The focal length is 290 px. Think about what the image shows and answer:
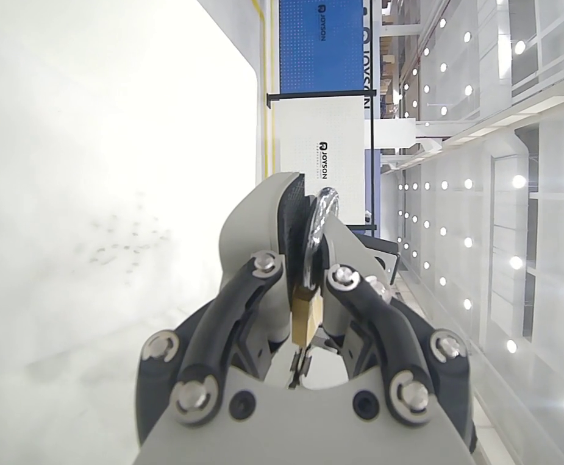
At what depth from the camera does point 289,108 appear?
10.145 ft

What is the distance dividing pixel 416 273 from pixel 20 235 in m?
9.138

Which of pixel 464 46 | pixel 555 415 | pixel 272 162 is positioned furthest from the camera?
pixel 464 46

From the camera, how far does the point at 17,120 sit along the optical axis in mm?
183

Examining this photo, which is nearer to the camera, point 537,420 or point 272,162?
point 272,162

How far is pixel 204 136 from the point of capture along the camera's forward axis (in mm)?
421

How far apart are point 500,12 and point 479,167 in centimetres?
296.2

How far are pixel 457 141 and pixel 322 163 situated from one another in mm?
4713

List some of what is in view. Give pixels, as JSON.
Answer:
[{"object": "lock", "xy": [306, 317]}]

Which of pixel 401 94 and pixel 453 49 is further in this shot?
pixel 401 94

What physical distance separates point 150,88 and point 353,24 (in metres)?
3.302

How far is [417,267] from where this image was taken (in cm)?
824.1

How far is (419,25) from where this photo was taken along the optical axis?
21.060 feet

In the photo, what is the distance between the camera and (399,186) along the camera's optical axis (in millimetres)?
7933

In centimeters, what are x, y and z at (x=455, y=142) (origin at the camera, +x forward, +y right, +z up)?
(615.8, 398.1, 204.5)

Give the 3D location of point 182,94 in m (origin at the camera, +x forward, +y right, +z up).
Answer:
(0.356, -0.124, 0.171)

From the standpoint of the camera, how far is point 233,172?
0.535 meters

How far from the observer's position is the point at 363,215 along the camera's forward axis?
3.097 m
